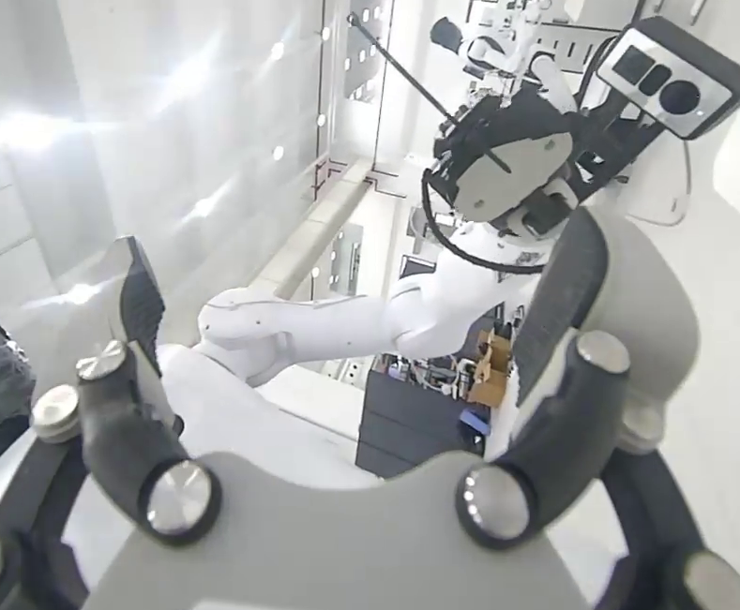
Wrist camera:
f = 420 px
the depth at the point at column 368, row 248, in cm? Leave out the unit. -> 788.6
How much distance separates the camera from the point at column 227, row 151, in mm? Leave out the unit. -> 6069
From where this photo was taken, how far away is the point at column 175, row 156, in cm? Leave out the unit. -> 530.2
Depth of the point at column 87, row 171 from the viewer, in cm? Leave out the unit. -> 463.1
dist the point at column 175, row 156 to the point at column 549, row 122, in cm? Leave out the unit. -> 616.3
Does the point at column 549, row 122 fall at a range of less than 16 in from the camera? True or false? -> true
